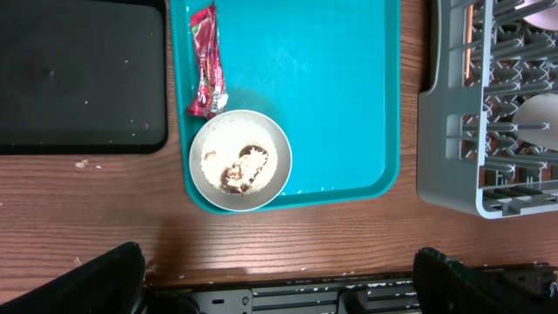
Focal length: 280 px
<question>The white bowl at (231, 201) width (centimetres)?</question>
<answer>12.3 centimetres.</answer>
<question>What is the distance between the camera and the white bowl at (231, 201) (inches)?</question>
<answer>13.6 inches.</answer>
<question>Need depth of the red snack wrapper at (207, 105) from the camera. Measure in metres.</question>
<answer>0.327 metres.</answer>
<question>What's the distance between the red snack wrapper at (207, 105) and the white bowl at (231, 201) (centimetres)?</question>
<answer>11.9 centimetres.</answer>
